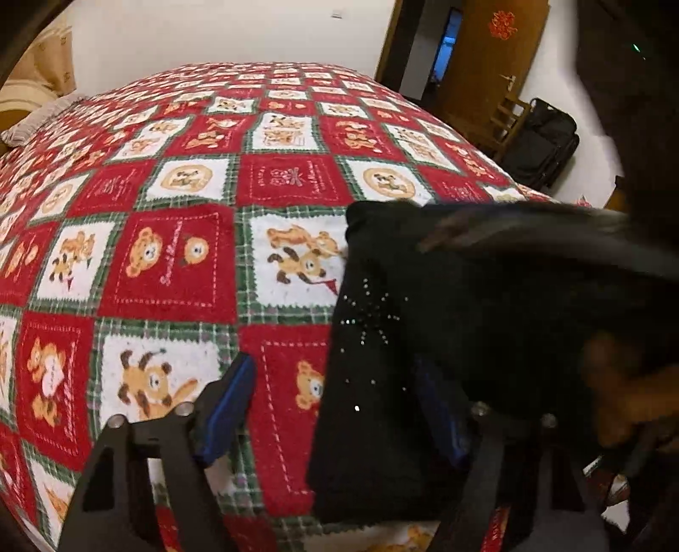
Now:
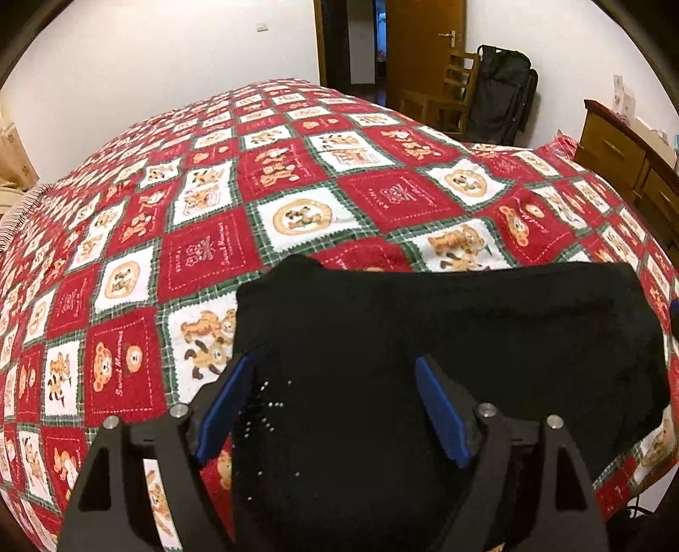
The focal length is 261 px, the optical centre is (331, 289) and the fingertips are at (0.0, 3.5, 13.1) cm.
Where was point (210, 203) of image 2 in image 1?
[294, 143]
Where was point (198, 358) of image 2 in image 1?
[285, 264]
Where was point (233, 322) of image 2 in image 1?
[327, 242]
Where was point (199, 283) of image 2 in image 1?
[288, 200]
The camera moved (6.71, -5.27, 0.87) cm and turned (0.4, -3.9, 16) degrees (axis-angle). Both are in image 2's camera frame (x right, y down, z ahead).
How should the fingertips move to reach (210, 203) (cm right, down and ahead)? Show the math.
Same point in image 1: (294, 143)
Lens distortion: too large to triangulate
Estimated depth ≈ 25.6 cm
Right of the camera ≈ -13.5 cm
Down from the camera ≈ -9.6 cm
From the fingertips = (right, down, depth) − fingertips = (-13.5, -9.6, 25.6) − (0.0, 3.5, 13.1) = (-13.5, -13.1, 12.5) cm
Would closing now pinch that exact spot? no
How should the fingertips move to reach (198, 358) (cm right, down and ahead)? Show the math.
Same point in image 1: (285, 264)
Lens distortion: too large to triangulate
Estimated depth ≈ 15.1 cm
Right of the camera ≈ -8.8 cm
Down from the camera ≈ 4.5 cm
From the fingertips = (right, down, depth) − fingertips = (-8.8, 4.5, 15.1) − (0.0, 3.5, 13.1) = (-8.8, 1.0, 2.0) cm
Would closing now pinch that exact spot? no
